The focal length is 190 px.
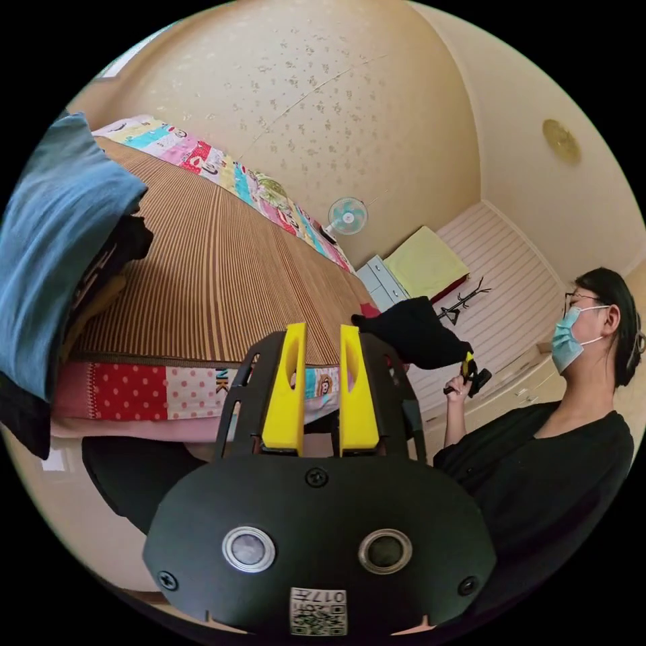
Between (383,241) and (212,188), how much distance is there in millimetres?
2687

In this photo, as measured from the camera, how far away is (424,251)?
2.70 m

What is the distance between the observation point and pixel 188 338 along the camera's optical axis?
0.32 meters

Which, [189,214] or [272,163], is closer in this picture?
[189,214]

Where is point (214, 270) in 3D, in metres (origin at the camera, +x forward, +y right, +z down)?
(0.475, -0.323, -0.170)

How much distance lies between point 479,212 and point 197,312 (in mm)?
4404

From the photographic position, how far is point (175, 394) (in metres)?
0.26

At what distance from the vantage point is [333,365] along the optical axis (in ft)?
2.22

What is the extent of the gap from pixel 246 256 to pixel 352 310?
77.4 cm

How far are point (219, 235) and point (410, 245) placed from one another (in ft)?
10.09

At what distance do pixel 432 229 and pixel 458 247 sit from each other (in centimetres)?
58.6

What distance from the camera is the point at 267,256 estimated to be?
0.77 meters

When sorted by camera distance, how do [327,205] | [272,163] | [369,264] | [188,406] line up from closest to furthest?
[188,406] < [272,163] < [327,205] < [369,264]

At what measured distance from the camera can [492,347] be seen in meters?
2.31

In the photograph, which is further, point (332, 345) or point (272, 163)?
point (272, 163)

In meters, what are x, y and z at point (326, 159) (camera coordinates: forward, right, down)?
(1.502, -0.006, -1.774)

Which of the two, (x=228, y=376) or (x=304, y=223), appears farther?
(x=304, y=223)

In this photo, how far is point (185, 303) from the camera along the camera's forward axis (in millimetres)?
350

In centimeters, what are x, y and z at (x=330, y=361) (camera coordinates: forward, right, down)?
(68.8, 1.3, 11.5)

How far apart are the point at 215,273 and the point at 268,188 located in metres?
1.33

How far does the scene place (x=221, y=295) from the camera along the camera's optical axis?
1.479 feet

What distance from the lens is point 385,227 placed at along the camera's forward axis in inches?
100.78

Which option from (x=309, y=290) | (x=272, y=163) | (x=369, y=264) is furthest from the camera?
(x=369, y=264)
